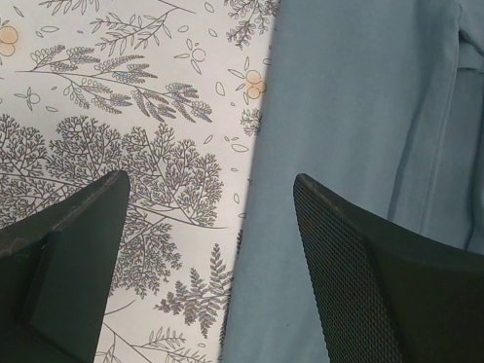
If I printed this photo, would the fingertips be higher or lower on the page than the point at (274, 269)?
higher
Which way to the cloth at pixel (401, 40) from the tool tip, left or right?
right
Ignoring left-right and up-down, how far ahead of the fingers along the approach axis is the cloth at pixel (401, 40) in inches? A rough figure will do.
~5 inches
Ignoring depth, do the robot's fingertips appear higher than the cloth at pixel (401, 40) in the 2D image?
no
